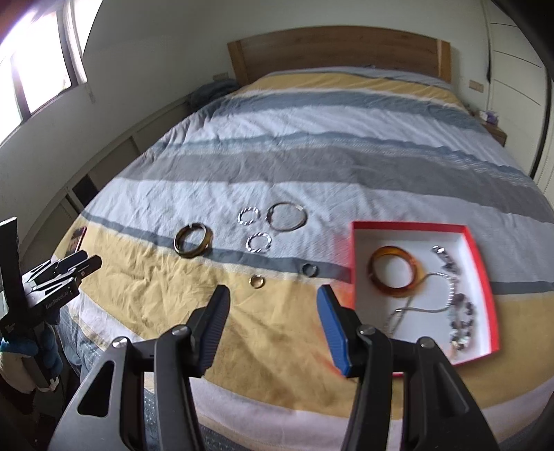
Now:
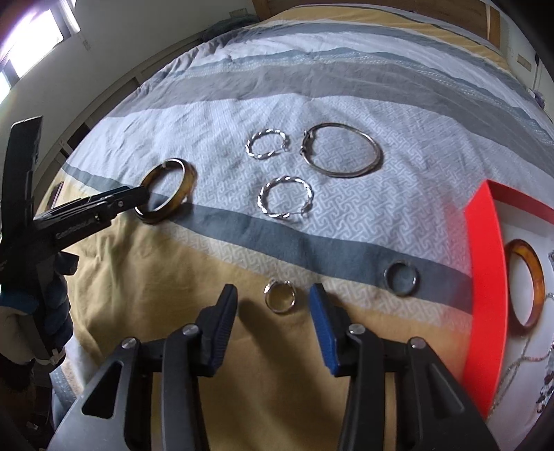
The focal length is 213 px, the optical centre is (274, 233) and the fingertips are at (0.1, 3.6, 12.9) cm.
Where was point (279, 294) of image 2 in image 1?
[255, 280]
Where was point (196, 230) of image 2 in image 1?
[215, 260]
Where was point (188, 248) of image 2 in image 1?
[213, 268]
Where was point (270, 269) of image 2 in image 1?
[252, 272]
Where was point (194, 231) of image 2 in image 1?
[214, 261]
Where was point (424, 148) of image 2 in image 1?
[331, 209]
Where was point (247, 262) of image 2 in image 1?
[242, 270]
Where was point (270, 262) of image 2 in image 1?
[252, 269]
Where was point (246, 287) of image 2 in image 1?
[241, 280]
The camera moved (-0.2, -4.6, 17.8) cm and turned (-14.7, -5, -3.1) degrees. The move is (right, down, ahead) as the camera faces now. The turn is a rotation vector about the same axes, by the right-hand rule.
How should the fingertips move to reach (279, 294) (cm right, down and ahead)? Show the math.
Match in image 1: (255, 280)
Lens distortion: small
Without the rotation = (255, 280) rotated by (14.7, 5, 3.1) degrees = (273, 224)
Disparity in y = 224 - 294 = -70 px
Pixels from centre = 224 - 233 = -9 px
Depth = (focal length * move down - pixels from centre * move ahead) / disparity = (213 * (-4.6) - (-9) * 17.8) / (-70) = (-979.8 - (-160.2)) / (-70) = -819.6 / (-70) = 11.7 cm
Right of the camera = (x - centre x) * depth / focal length = (279 - 274) * 11.7 / 213 = 0.3 cm
Down from the camera = (y - centre y) * depth / focal length = (294 - 233) * 11.7 / 213 = 3.4 cm
Offset = (right, down, depth) - fingertips = (0.3, 3.4, 11.7) - (0.1, 3.6, 12.9) = (0.2, -0.2, -1.2) cm
Between the fingers? yes
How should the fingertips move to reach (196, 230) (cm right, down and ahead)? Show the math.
Match in image 1: (215, 260)
Lens distortion: small
Without the rotation = (215, 260) rotated by (14.7, 5, 3.1) degrees = (235, 202)
Disparity in x = 235 - 196 = 39 px
Pixels from centre = 235 - 274 = -39 px
Depth = (focal length * move right - pixels from centre * move ahead) / disparity = (213 * (-0.2) - (-39) * 17.8) / 39 = (-42.6 - (-694.2)) / 39 = 651.6 / 39 = 16.7 cm
Right of the camera ≈ -6.4 cm
Down from the camera ≈ -0.3 cm
Offset = (right, down, depth) - fingertips = (-6.4, -0.3, 16.7) - (0.1, 3.6, 12.9) = (-6.5, -3.9, 3.8) cm
Between the fingers? no
